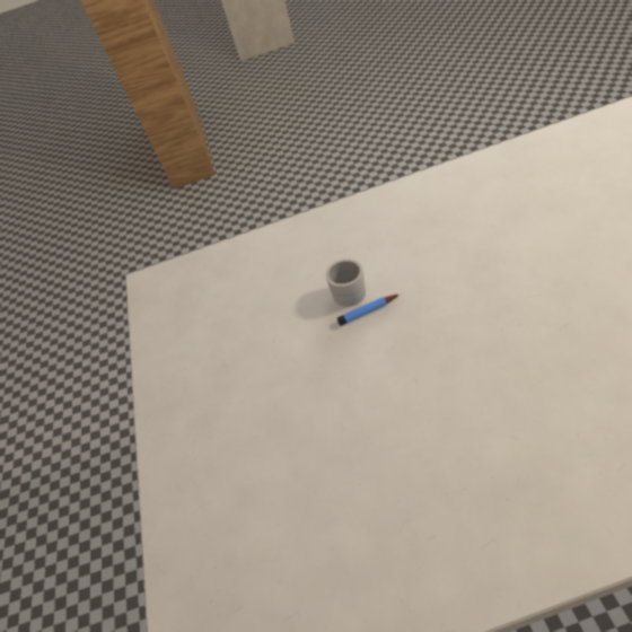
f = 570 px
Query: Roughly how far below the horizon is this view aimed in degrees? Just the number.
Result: 48
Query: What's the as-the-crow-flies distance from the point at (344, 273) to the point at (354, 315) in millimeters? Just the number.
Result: 67
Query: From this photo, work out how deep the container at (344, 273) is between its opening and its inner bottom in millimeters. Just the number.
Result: 38
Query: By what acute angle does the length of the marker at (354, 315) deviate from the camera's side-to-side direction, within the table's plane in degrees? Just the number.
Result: 22
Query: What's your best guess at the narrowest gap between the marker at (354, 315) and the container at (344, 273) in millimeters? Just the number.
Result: 13
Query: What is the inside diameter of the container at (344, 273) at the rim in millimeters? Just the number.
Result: 40
